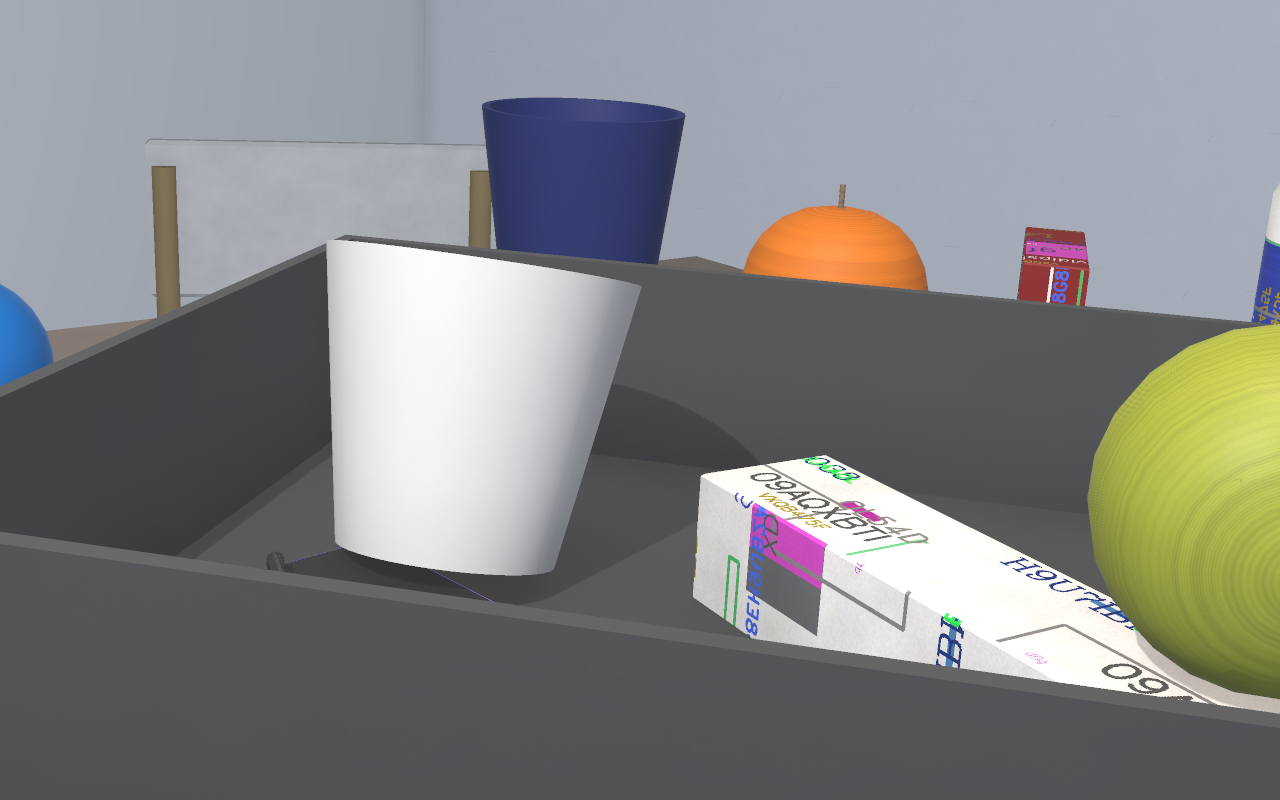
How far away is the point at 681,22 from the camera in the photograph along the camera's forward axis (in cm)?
424.2

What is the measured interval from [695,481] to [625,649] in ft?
0.951

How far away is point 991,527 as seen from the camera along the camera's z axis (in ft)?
1.733

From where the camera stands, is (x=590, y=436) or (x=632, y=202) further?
(x=632, y=202)

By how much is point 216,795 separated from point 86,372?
15.5cm

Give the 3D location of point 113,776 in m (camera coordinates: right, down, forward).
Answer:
(-0.100, 0.072, 0.300)

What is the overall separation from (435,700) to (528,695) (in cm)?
1.7

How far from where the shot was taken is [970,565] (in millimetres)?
392

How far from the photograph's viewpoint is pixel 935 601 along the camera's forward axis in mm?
369

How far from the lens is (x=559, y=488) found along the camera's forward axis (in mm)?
442

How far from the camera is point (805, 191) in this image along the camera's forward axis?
4.165 m

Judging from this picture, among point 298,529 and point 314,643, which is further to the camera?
point 298,529

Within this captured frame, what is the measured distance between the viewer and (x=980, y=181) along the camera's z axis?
391.3 centimetres

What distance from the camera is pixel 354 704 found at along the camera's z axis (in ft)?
0.929

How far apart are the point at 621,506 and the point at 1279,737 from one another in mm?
302

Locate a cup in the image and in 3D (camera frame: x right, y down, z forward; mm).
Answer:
(464, 403), at (-47, 1, 420)

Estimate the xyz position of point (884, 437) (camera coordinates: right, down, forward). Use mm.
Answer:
(86, 13, 554)

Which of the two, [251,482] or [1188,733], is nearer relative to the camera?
[1188,733]
